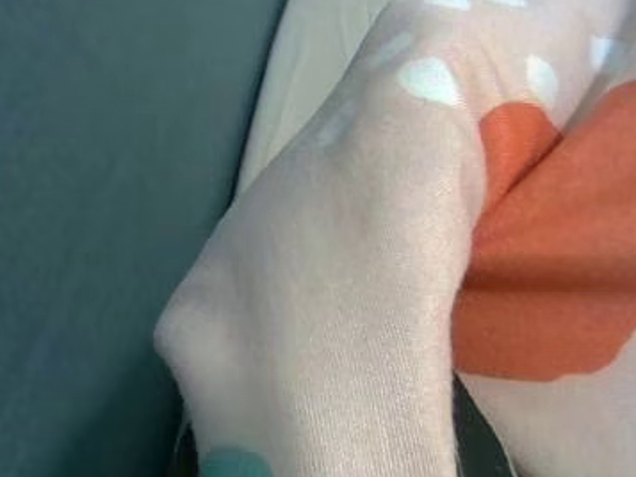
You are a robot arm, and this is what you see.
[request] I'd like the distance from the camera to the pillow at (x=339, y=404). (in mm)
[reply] It's roughly 65 mm from the lens.
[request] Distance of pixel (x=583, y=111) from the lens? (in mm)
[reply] Close to 116 mm.
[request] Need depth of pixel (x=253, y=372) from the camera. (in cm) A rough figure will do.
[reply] It's about 7 cm away.
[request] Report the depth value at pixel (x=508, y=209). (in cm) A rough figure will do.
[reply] Maybe 10 cm.
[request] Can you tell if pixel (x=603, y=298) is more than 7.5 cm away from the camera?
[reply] yes
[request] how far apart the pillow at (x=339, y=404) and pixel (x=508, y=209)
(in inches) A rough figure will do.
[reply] My estimate is 2 in.
